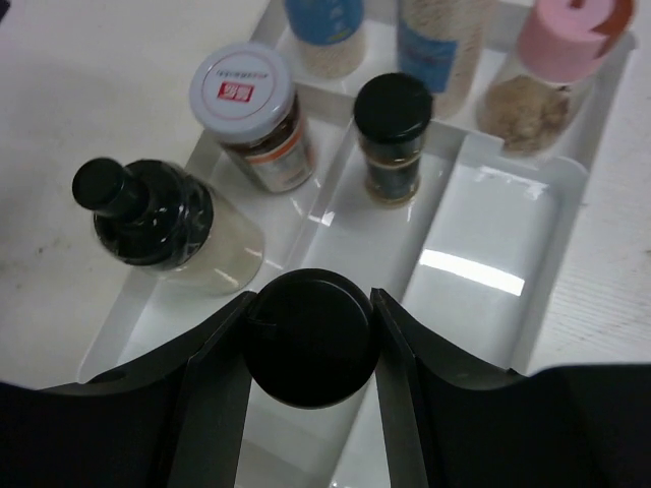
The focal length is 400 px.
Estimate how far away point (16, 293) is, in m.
0.331
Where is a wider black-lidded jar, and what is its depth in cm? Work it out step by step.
Position in the image: (392, 111)
Edges: (359, 139), (424, 139)
Span in pixels = 424 - 359 = 65 px
Real span ≈ 3.4 cm
Depth = focal length × real span / span in pixels = 400 × 3.4 / 65 = 20.9 cm
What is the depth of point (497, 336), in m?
0.266
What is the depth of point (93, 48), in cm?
38.7
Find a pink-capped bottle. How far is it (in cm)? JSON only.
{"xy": [541, 86], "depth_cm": 23.2}
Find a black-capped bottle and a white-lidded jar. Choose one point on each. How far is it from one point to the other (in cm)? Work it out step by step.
Black-capped bottle: pixel (164, 223), depth ≈ 19.7 cm
White-lidded jar: pixel (242, 92), depth ≈ 22.9 cm
Gap in the image plane ≈ 8.4 cm
Depth gap = 22.9 - 19.7 = 3.2 cm
Distance = √(gap in the image plane² + depth gap²) = √(8.4² + 3.2²) = 9.0 cm
